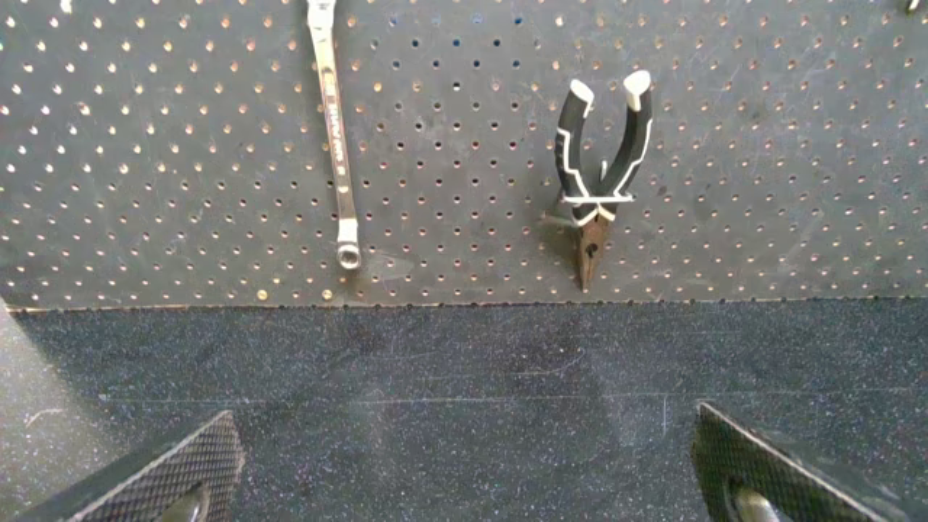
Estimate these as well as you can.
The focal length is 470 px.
Getting the TCP in line with the silver wrench takes 9.5 cm to the left and 7.8 cm up.
Weighing the pegboard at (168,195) against the pliers at (595,196), the one closer to the hand is the pliers.
Projected onto the approach axis, the distance from the fingertips to the silver wrench comes to 23.0 cm.
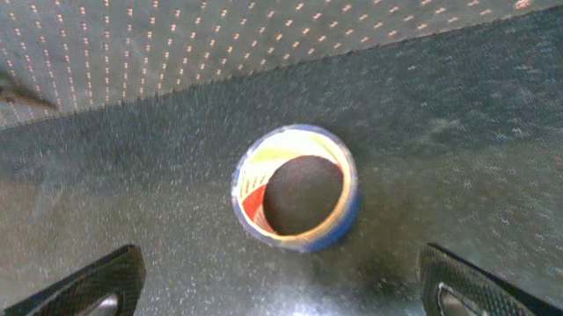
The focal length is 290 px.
Projected onto the approach axis, the distance from the fingertips to the tape roll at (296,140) comes to 14.0 cm.
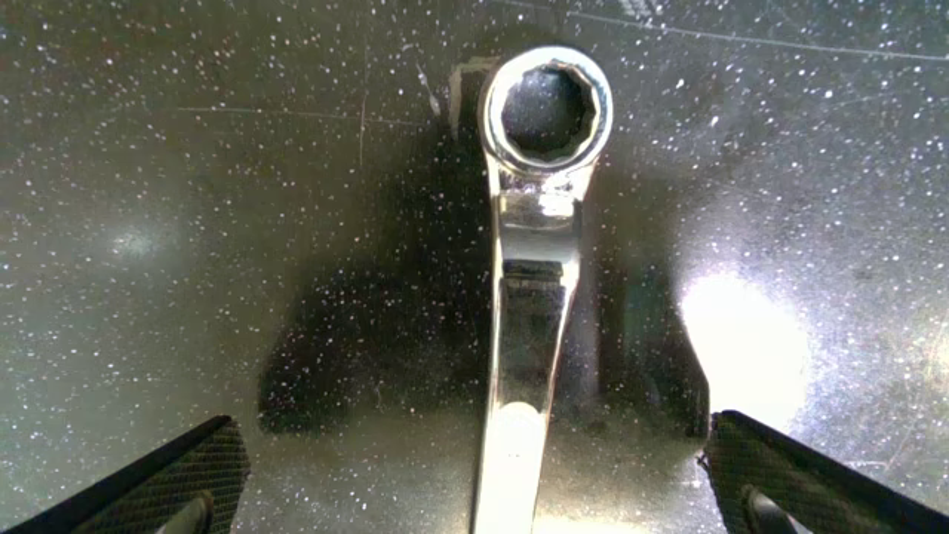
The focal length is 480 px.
Projected onto the approach axis, the distance from the fingertips to the silver wrench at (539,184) comes to 1.1 cm.
